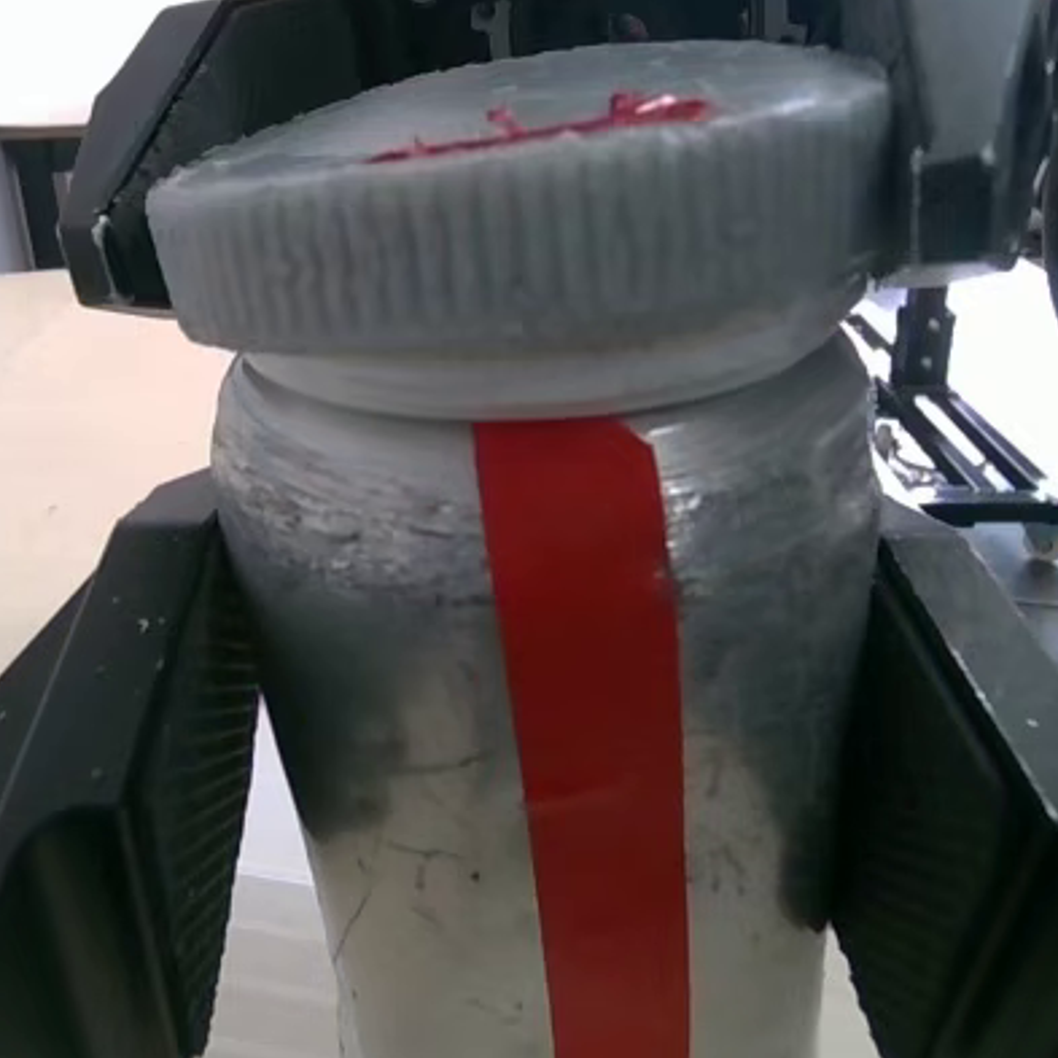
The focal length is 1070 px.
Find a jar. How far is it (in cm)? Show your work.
Location: (545, 800)
Endpoints: (230, 555), (873, 555)
Apparent span = 873 - 230 = 643 px
Real span ~ 4.3 cm
Depth = focal length * real span / apparent span = 1070 * 4.3 / 643 = 7.2 cm
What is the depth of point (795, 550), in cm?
6.3
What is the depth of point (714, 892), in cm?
7.1
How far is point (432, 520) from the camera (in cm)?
6.2
